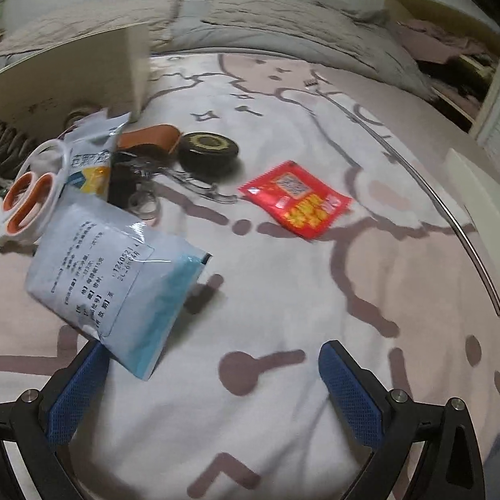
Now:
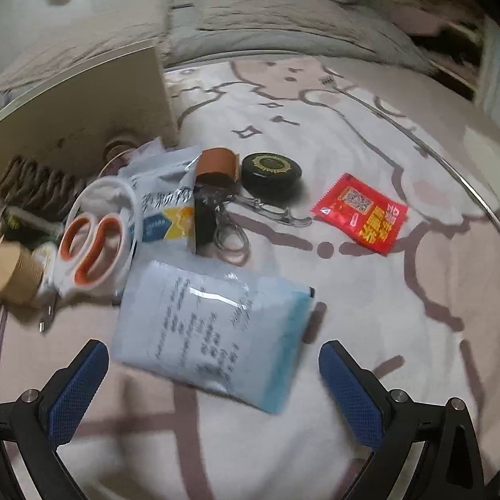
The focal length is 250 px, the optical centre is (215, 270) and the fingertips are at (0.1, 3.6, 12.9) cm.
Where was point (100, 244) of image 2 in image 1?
[34, 198]
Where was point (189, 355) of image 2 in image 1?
[73, 294]
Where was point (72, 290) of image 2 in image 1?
[4, 236]
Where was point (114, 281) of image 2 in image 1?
[36, 230]
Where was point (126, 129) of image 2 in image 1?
[89, 102]
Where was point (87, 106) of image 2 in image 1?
[58, 77]
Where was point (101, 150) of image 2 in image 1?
[63, 119]
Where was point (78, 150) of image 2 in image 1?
[46, 117]
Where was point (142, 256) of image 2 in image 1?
[66, 200]
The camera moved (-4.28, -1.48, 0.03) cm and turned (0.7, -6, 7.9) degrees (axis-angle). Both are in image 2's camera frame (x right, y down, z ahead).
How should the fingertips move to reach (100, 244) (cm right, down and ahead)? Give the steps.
Match in image 1: (34, 198)
Lens distortion: too large to triangulate
Depth ≈ 15.0 cm
Right of the camera ≈ -7.5 cm
Down from the camera ≈ -1.7 cm
Offset = (right, down, depth) − fingertips = (-7.5, -1.7, 15.0) − (0.1, 3.6, 12.9) = (-7.6, -5.3, 2.1) cm
Between the fingers? no
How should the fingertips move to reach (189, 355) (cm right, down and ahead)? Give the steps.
Match in image 1: (73, 294)
Lens distortion: too large to triangulate
Depth ≈ 11.2 cm
Right of the camera ≈ -1.2 cm
Down from the camera ≈ 4.0 cm
Offset = (right, down, depth) − fingertips = (-1.2, 4.0, 11.2) − (0.1, 3.6, 12.9) = (-1.3, 0.4, -1.7) cm
Between the fingers? yes
